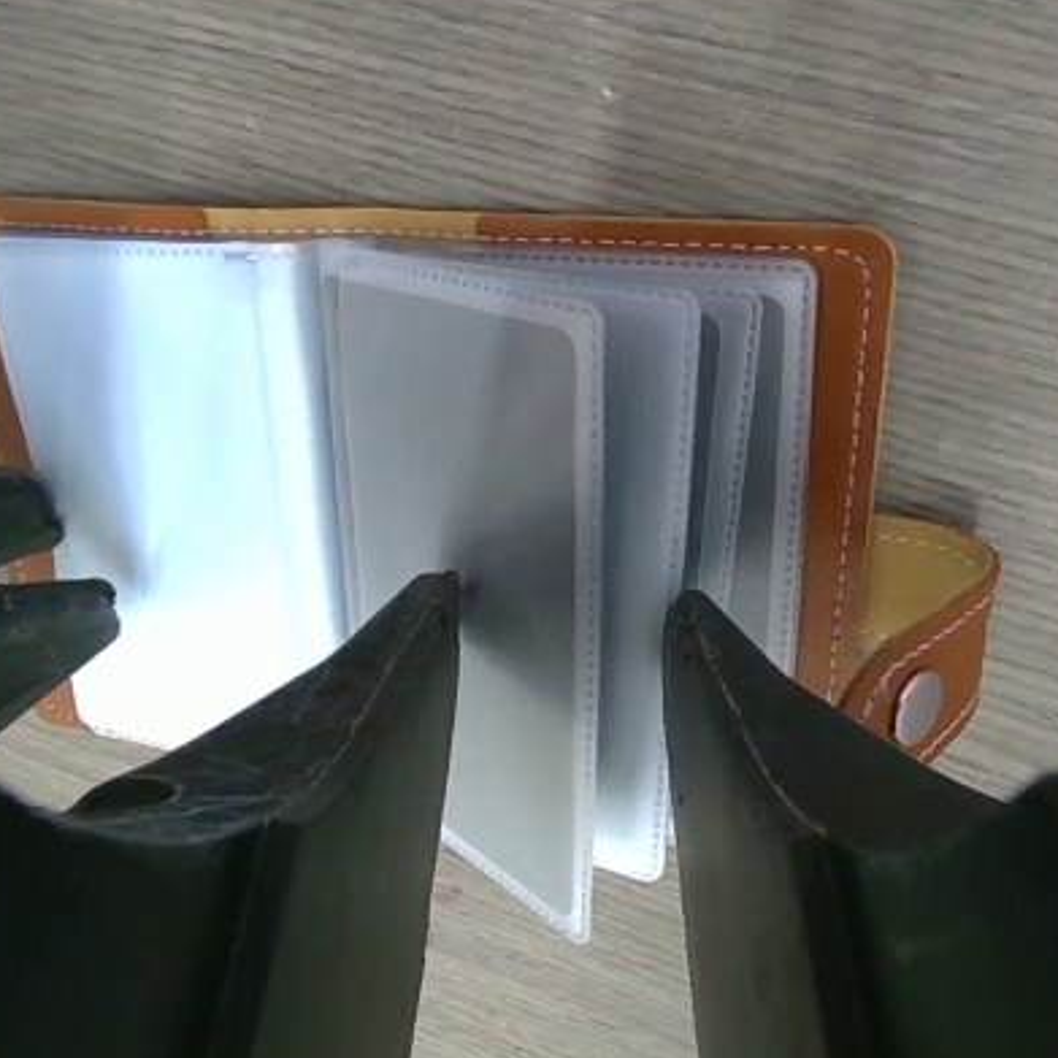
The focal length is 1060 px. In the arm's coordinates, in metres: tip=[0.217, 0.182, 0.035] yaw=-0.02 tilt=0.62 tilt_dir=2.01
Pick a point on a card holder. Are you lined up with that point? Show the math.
Card holder: pixel (280, 412)
Going straight down, the gripper lands at: (556, 607)
Offset right in the image ≈ -0.049 m
Offset up in the image ≈ 0.021 m
Image right, in the arm's axes = (cos(yaw), sin(yaw)) = (cos(-0.02), sin(-0.02)) = (1.000, -0.020)
Image up, in the arm's axes = (-sin(yaw), cos(yaw)) = (0.020, 1.000)
Move = offset right × image right + offset up × image up = -0.049 × (1.000, -0.020) + 0.021 × (0.020, 1.000) = (-0.049, 0.022) m
Target = tip + move = (0.217, 0.182) + (-0.049, 0.022) = (0.168, 0.204) m
Distance to move = √((-0.049)² + 0.022²) = 0.054 m
Lined up (within 0.02 m)? 0.054 ≥ 0.02, so no
